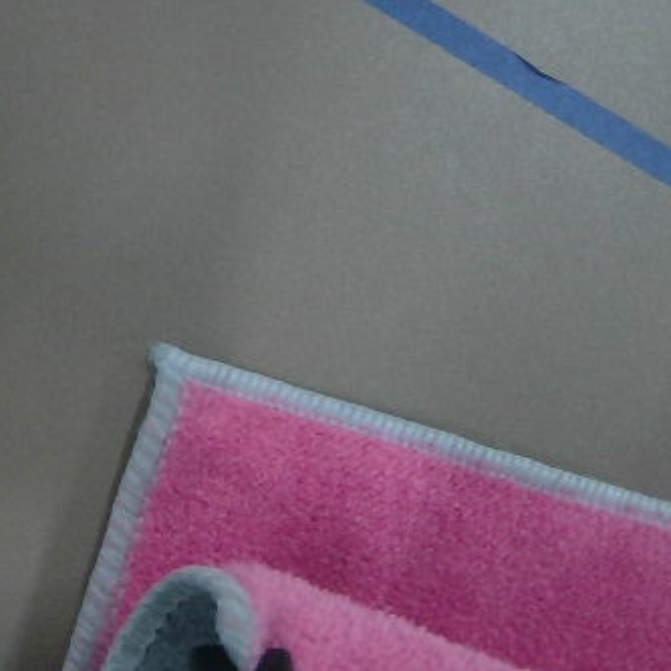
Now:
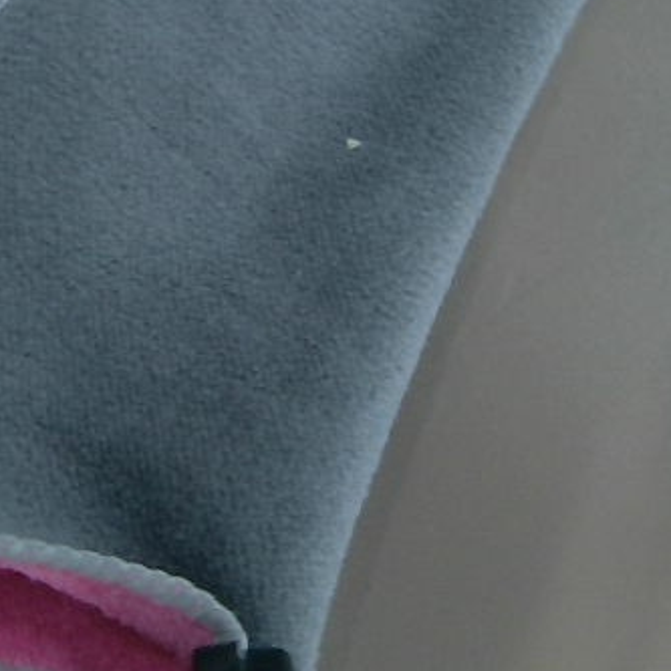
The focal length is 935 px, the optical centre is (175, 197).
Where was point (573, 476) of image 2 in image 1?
out of view
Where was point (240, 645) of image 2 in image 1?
out of view
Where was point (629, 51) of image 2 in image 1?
out of view
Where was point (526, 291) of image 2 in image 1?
out of view
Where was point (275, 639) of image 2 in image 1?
out of view
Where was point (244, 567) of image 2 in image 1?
out of view
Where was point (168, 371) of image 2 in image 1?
out of view
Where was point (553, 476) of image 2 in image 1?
out of view
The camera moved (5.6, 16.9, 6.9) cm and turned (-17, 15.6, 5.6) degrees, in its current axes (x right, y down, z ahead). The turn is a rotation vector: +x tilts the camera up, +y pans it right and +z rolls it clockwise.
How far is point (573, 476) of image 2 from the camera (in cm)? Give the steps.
In image 1: out of view, so can't triangulate
Depth by eye ≈ 27.5 cm
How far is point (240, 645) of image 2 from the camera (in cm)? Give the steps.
In image 1: out of view, so can't triangulate
Depth by eye ≈ 17.1 cm
